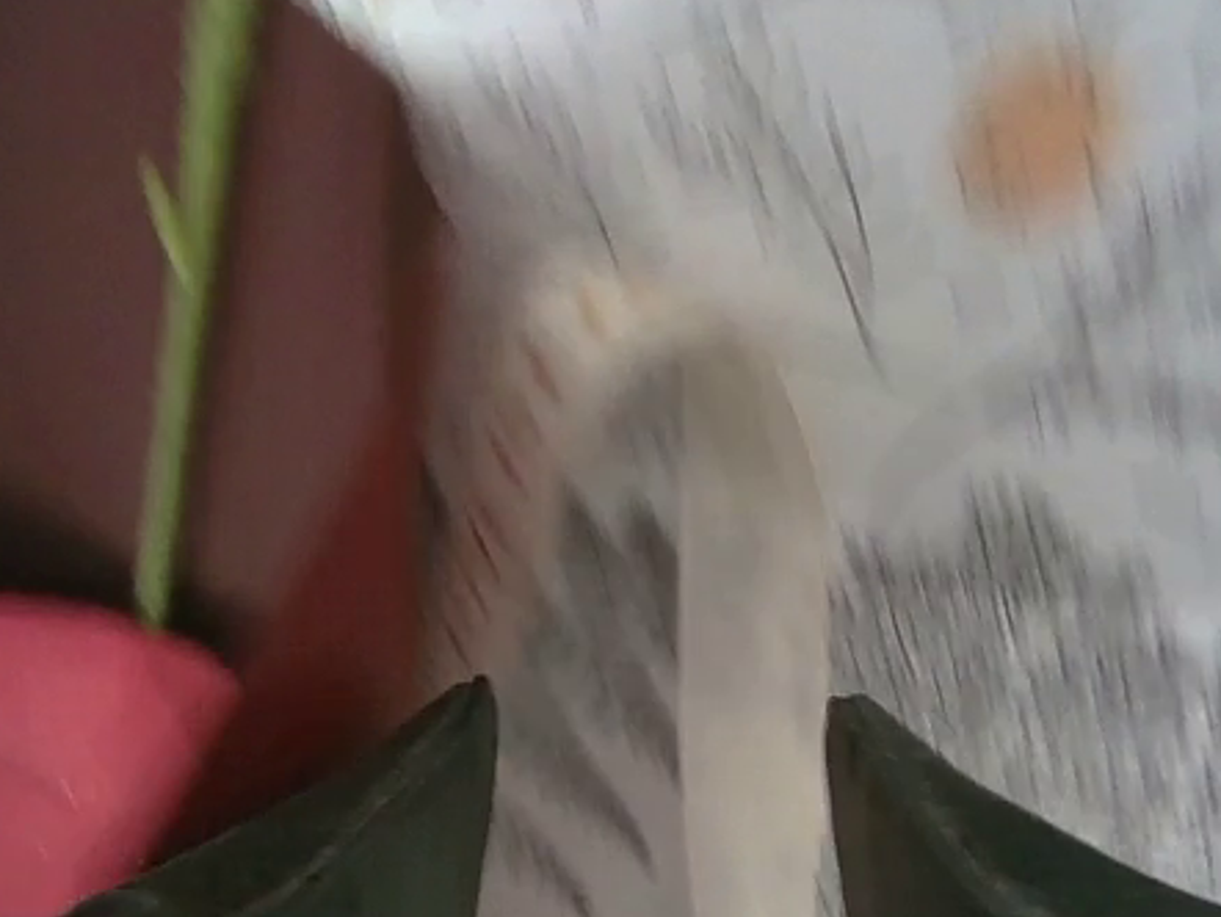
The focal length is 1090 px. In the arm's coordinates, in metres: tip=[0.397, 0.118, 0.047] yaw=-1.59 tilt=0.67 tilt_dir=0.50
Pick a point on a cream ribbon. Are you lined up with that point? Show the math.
Cream ribbon: pixel (755, 537)
Spot straight below the gripper: (736, 636)
Offset right in the picture: about 0.003 m
Offset up in the picture: about 0.017 m
Picture right, in the arm's axes = (cos(yaw), sin(yaw)) = (cos(-1.59), sin(-1.59)) = (-0.019, -1.000)
Picture up, in the arm's axes = (-sin(yaw), cos(yaw)) = (1.000, -0.019)
Move = offset right * picture right + offset up * picture up = 0.003 * (-0.019, -1.000) + 0.017 * (1.000, -0.019) = (0.017, -0.003) m
Target = tip + move = (0.397, 0.118) + (0.017, -0.003) = (0.414, 0.115) m
Distance to move = sqrt(0.017^2 + (-0.003)^2) = 0.017 m
Lined up (within 0.02 m)? 0.017 < 0.02, so yes
